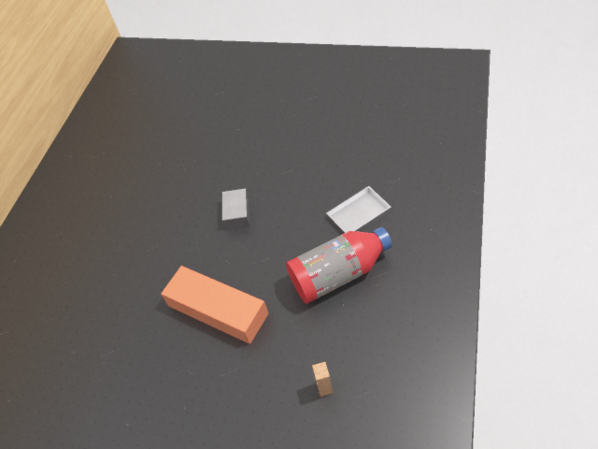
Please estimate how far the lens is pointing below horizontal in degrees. 53 degrees.
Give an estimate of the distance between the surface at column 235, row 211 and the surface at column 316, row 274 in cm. 17.9 centimetres.
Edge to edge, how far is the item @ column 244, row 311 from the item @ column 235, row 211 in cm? 9.2 centimetres.
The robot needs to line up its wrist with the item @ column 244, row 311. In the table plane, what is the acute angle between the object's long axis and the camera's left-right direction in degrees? 28 degrees.
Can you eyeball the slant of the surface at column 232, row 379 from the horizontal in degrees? 0 degrees.
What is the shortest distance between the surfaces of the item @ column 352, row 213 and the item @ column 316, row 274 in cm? 1.7 centimetres.
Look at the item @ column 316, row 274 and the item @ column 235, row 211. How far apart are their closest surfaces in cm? 10.9 centimetres.
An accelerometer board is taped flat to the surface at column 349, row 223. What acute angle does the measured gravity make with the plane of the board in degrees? 90 degrees.
